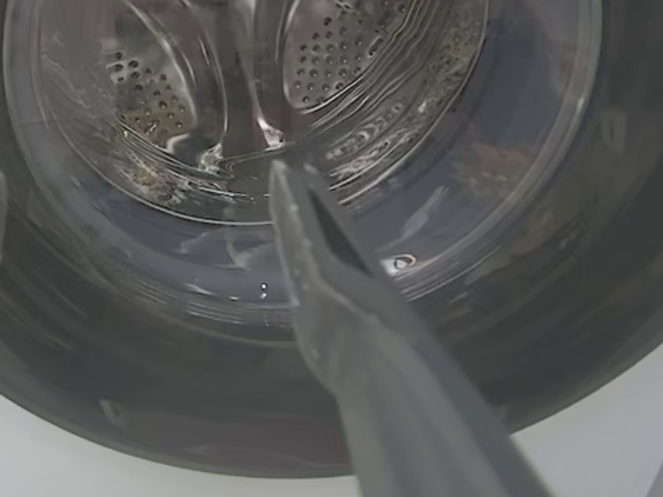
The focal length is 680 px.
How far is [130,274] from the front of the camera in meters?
0.410

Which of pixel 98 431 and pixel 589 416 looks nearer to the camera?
pixel 98 431

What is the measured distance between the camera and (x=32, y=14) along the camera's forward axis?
1.065 feet

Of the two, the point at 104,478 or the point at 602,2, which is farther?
the point at 104,478

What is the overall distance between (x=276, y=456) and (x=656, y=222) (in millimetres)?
257

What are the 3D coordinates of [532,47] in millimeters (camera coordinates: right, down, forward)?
(105, -108, 384)

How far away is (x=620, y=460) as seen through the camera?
2.071 feet

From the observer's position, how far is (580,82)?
38.1cm

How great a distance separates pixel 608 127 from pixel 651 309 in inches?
4.40

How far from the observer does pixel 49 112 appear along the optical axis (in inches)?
14.22

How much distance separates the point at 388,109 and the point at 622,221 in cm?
13.8

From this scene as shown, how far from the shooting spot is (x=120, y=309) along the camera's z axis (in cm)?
40.5

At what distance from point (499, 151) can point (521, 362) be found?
127 mm

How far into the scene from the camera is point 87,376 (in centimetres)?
40.5

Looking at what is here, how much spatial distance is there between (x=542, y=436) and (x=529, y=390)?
0.145 meters

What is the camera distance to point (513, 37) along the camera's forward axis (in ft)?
1.266

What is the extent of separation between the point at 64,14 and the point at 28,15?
0.072ft

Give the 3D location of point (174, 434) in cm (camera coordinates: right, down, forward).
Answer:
(-9.7, 11.6, 43.5)

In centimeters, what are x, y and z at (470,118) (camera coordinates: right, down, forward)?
(8.0, -7.8, 42.3)

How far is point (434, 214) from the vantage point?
449 mm
